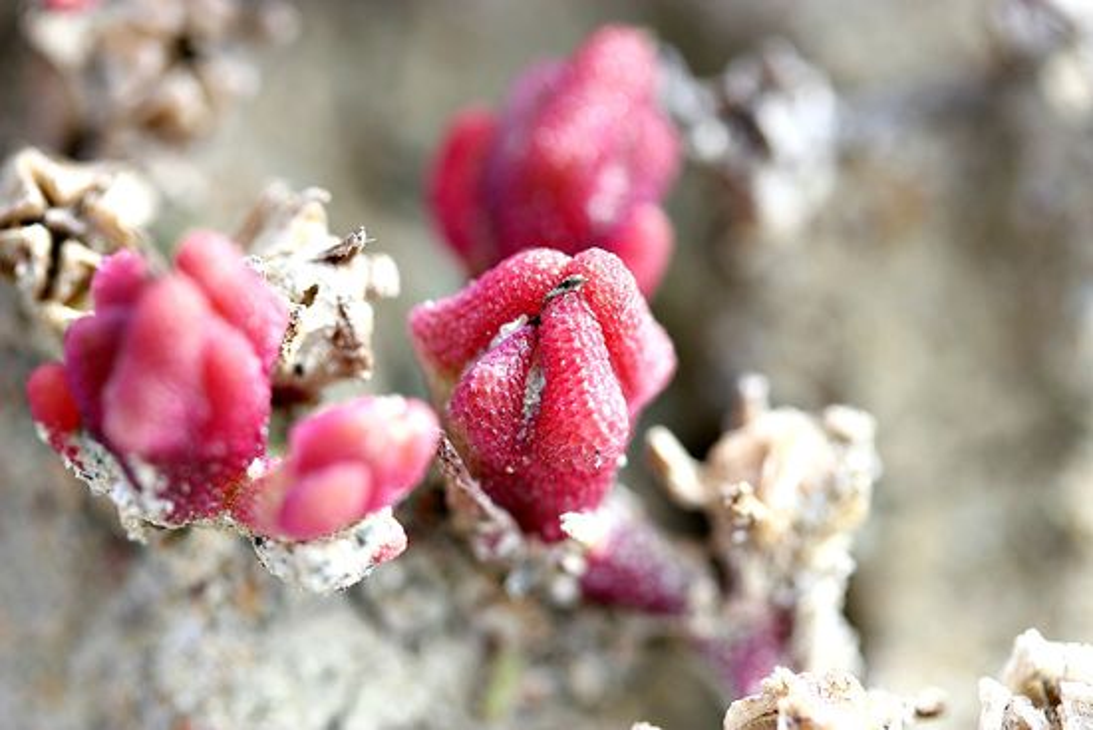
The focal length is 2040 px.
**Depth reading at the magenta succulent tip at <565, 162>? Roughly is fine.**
88 mm.

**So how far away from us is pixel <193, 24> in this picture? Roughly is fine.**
94 mm.

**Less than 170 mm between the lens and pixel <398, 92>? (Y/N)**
Y.

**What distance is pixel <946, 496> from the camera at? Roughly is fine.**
100 mm.

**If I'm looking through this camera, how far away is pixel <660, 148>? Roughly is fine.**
92 mm.

